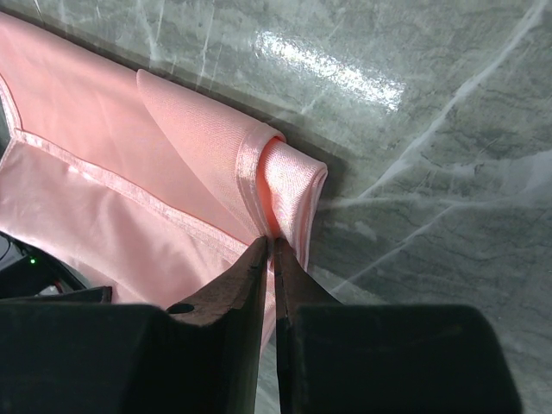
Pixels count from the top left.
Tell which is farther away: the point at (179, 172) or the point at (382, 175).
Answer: The point at (179, 172)
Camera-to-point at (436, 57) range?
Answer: Approx. 8.0 centimeters
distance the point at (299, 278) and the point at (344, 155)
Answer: Approx. 4.2 centimeters
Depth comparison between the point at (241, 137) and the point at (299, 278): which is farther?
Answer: The point at (241, 137)
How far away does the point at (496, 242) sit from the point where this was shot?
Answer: Approx. 9.5 centimeters
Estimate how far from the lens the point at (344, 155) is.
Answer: Approx. 11.0 centimeters
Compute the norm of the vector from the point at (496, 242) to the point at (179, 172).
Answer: Approx. 13.6 centimeters
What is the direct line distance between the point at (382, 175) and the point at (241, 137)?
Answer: Approx. 4.9 centimeters
